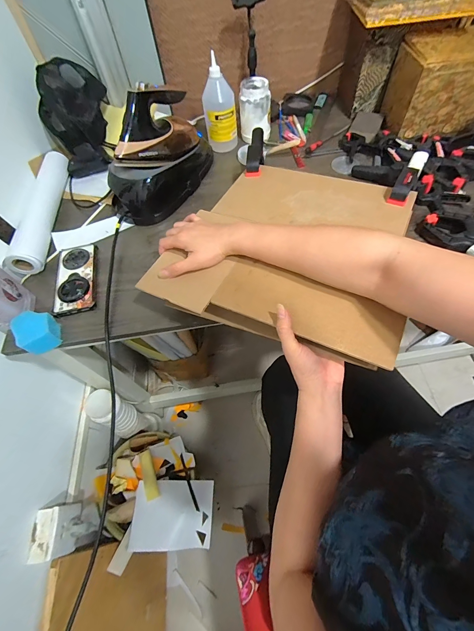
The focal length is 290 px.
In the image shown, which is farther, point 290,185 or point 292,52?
point 292,52

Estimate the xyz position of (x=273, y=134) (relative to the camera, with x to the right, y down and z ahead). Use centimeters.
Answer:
(10.1, -49.8, 79.2)

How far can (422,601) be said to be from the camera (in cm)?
16.0

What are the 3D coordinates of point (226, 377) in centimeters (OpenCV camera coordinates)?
(-4.1, 25.7, 120.3)

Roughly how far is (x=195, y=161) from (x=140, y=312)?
42.5 centimetres

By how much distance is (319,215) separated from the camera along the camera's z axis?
1.685 ft

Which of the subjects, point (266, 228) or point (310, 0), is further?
point (310, 0)

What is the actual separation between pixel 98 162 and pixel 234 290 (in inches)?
22.29

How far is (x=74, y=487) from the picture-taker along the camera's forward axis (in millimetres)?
690

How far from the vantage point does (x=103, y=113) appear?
0.75 meters

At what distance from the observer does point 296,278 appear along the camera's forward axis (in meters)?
0.44

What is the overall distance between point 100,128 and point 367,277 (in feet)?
2.45

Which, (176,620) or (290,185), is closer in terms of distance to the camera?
(290,185)

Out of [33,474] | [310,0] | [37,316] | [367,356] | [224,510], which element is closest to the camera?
[367,356]

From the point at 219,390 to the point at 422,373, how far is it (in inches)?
30.55

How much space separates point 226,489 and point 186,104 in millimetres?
1260

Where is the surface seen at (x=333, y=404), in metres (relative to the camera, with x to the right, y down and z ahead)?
(0.126, 0.117, 0.375)

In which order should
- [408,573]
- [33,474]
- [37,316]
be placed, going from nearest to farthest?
[408,573] → [37,316] → [33,474]

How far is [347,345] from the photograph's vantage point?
1.210ft

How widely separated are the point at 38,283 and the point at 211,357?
0.72 meters

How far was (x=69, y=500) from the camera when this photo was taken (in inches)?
26.14

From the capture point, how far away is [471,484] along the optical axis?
189mm

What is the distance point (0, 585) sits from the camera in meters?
1.01
